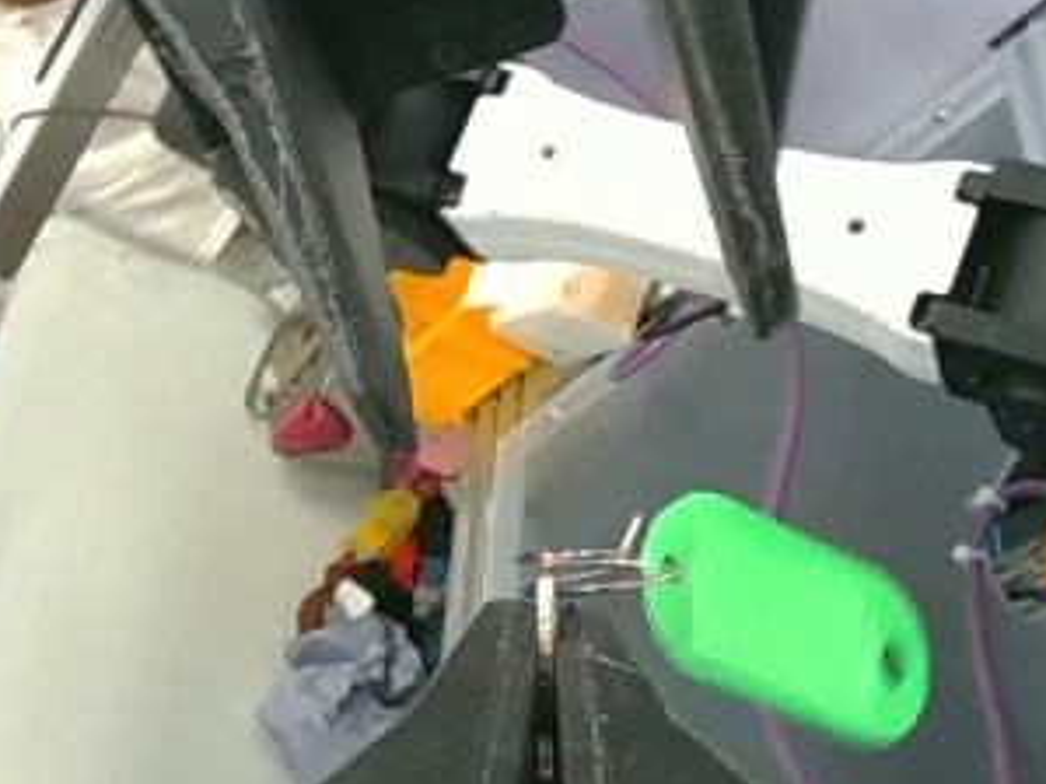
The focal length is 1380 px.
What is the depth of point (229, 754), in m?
2.459
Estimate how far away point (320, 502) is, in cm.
286.1
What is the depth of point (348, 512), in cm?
289.7
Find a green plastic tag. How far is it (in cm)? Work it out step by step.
Pixel: (771, 617)
Edges: (750, 698), (818, 545)
Size in the image = √((818 − 750)² + (698 − 545)²) = 167 px
Real size ≈ 1.9 cm
Distance from the camera = focal length × real size / size in the image = 1380 × 1.9 / 167 = 15.7 cm
